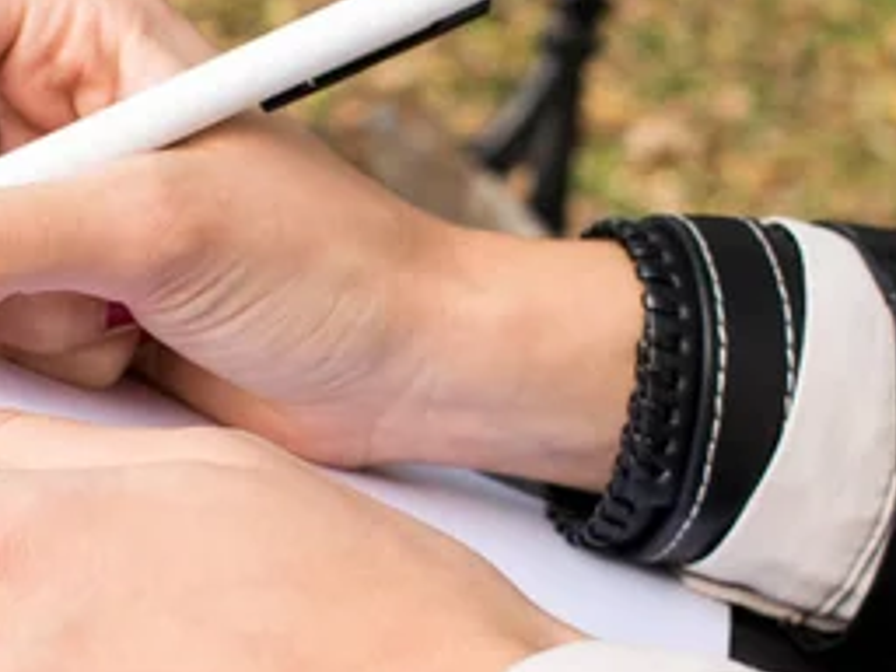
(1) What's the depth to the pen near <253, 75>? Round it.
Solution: That's 51 cm.
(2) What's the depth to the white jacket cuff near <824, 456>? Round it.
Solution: That's 51 cm.
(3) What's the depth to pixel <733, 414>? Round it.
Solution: That's 51 cm.
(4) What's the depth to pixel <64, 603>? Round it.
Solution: That's 41 cm.
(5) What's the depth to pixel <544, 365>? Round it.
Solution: That's 53 cm.
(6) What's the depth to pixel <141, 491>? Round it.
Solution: That's 43 cm.
